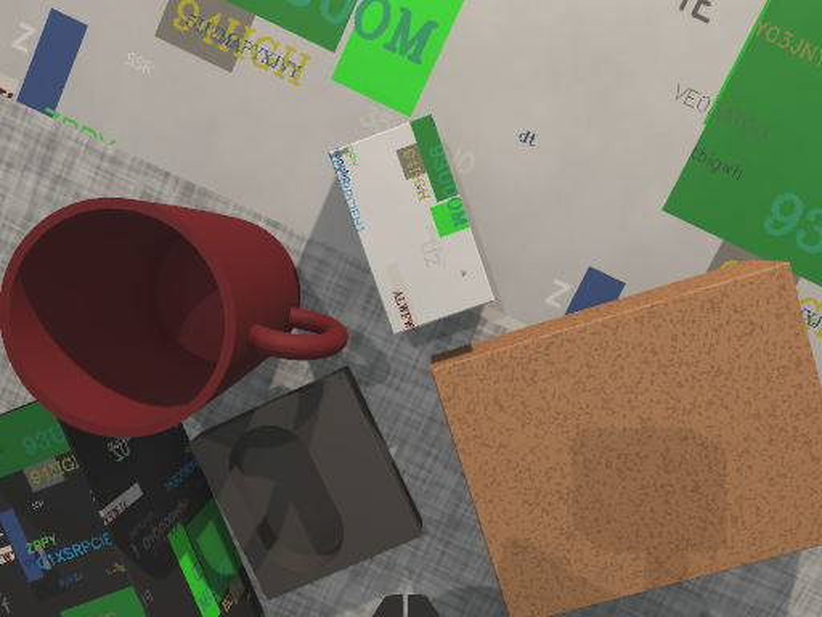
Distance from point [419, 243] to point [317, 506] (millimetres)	155 millimetres
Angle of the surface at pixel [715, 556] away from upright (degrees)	90 degrees
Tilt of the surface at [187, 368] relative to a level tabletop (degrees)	88 degrees
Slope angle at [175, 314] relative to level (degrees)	0 degrees
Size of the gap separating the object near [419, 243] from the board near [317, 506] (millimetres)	34 millimetres
